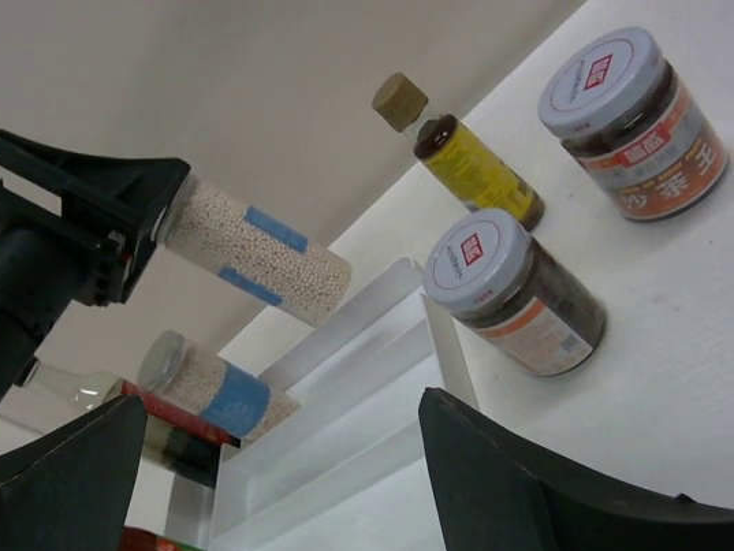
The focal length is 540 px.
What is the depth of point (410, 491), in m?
0.369
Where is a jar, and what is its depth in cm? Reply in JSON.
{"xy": [619, 108], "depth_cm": 26.6}
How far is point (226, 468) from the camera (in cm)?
52.9
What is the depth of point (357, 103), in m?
0.590
